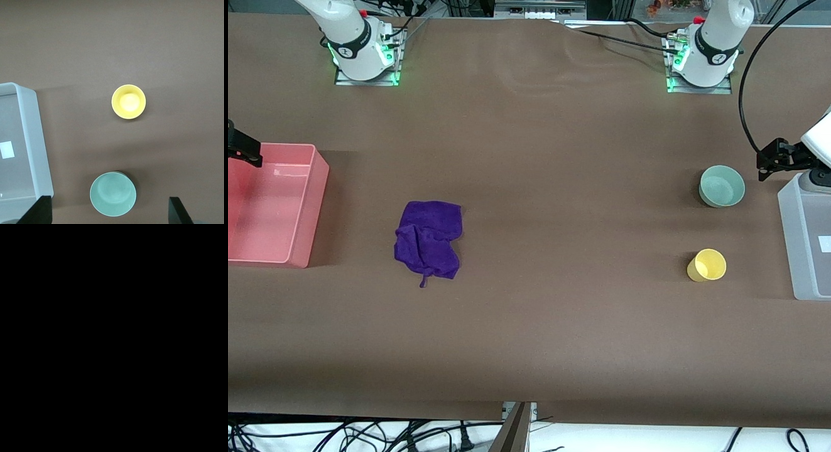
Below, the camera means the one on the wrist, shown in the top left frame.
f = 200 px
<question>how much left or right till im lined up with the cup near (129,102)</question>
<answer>2 cm to the right.</answer>
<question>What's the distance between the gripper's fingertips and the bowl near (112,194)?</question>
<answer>41 cm.</answer>
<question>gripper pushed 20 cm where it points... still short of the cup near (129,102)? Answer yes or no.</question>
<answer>Yes.</answer>
